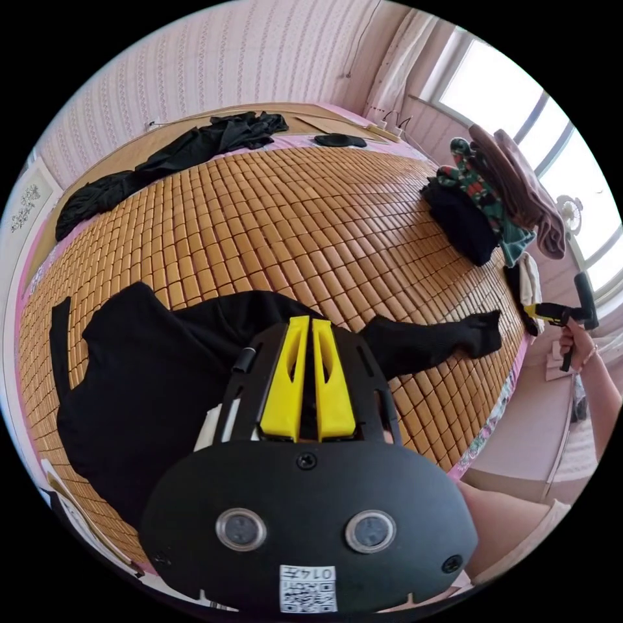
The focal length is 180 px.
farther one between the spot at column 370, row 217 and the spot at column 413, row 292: the spot at column 370, row 217
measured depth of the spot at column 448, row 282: 37.0 centimetres
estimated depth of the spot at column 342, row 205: 38.1 centimetres
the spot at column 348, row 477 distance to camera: 4.1 centimetres
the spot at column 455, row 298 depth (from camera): 35.8 centimetres
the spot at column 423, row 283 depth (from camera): 35.1 centimetres
